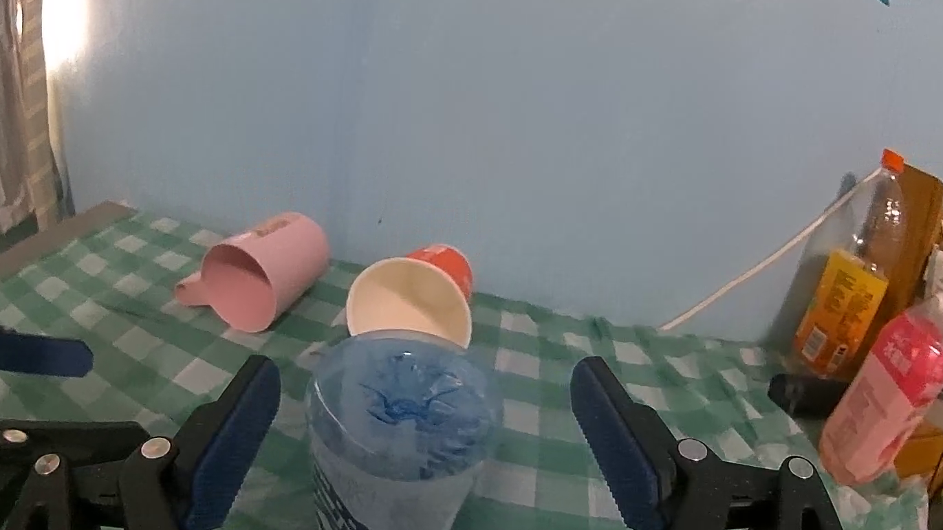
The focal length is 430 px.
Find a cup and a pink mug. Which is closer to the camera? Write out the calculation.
Cup: at (396, 293), depth ≈ 31.7 cm
Pink mug: at (251, 278), depth ≈ 35.3 cm
Comparison: 31.7 < 35.3
Closer to the camera: cup
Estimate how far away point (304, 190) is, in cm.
42.7
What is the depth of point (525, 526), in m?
0.19
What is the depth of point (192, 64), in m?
0.39
